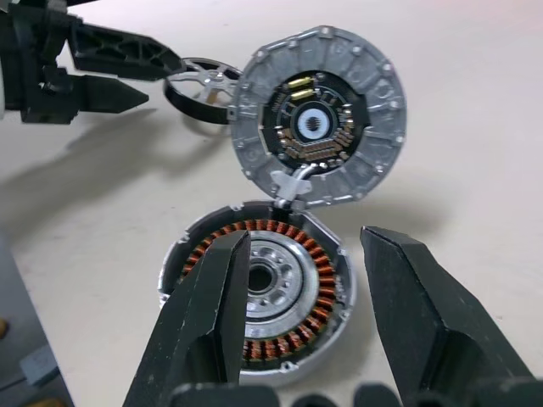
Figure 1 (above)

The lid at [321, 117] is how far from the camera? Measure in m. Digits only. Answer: 0.174
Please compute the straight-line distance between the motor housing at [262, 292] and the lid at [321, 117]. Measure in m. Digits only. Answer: 0.094
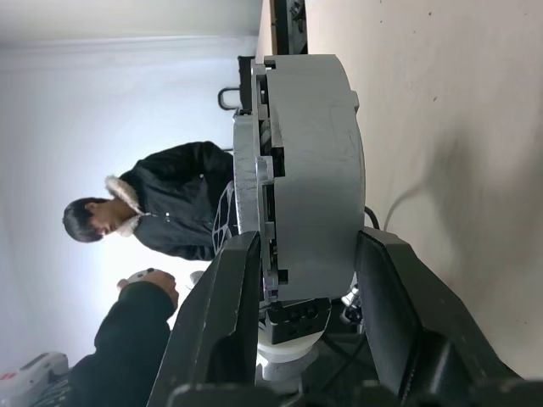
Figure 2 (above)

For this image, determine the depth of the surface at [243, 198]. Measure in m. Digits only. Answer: 0.104
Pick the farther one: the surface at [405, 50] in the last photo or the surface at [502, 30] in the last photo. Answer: surface at [405, 50] in the last photo
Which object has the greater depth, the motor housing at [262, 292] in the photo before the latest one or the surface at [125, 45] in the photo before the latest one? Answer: surface at [125, 45] in the photo before the latest one
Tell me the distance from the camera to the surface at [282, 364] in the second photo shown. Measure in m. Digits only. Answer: 0.221
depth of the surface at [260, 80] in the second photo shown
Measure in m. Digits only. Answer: 0.112
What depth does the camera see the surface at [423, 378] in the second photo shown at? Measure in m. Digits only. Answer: 0.063
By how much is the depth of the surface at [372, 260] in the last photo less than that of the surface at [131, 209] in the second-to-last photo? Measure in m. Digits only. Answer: 0.141
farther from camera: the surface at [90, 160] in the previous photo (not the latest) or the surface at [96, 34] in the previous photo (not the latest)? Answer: surface at [90, 160] in the previous photo (not the latest)
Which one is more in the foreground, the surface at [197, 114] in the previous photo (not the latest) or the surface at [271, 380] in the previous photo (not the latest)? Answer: surface at [271, 380] in the previous photo (not the latest)
